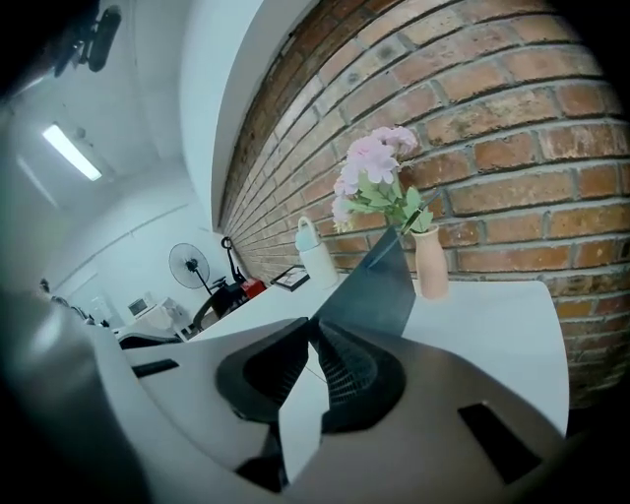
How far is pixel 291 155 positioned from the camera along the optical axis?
416mm

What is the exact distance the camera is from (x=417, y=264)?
235 mm

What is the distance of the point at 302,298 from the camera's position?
0.44 metres

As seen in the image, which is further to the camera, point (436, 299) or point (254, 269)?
point (254, 269)

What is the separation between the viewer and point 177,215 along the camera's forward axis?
6.879 ft

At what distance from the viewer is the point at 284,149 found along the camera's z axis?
42.4 centimetres

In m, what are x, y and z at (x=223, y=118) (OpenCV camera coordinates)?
(-0.327, -0.456, 0.385)

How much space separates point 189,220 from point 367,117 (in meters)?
3.12

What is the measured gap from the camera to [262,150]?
51.0 centimetres

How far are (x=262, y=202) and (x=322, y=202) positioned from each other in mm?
411

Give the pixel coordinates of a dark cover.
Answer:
(379, 280)

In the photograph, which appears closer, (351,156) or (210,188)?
(351,156)

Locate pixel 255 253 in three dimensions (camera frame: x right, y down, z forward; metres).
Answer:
(-0.516, 0.063, 1.230)

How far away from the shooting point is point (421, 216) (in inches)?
7.63

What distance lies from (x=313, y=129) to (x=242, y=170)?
56.9 cm

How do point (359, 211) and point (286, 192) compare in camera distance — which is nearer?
point (359, 211)

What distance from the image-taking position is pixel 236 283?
1.95 metres

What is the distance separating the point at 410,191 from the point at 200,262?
2.74 metres
